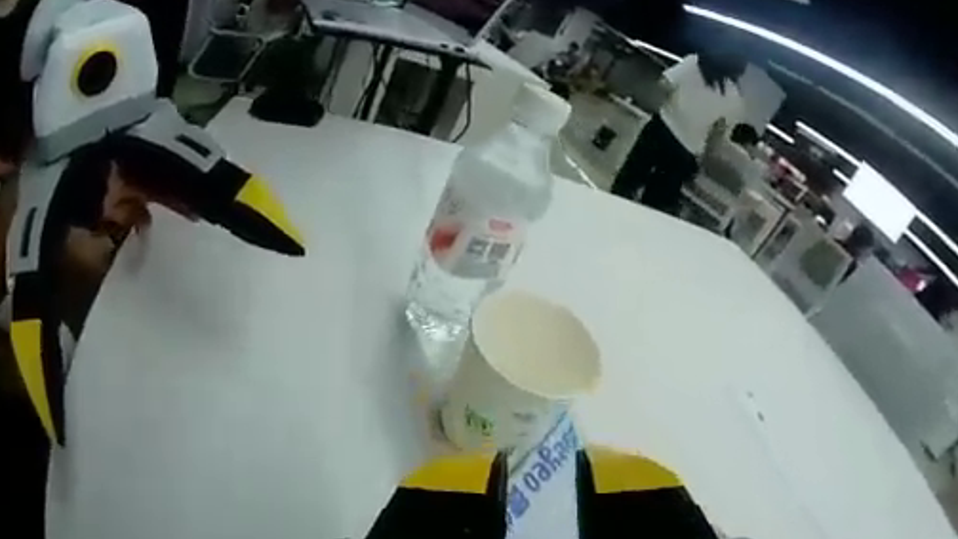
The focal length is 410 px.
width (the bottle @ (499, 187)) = 5 centimetres
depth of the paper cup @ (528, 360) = 18 centimetres
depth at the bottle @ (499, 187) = 21 centimetres
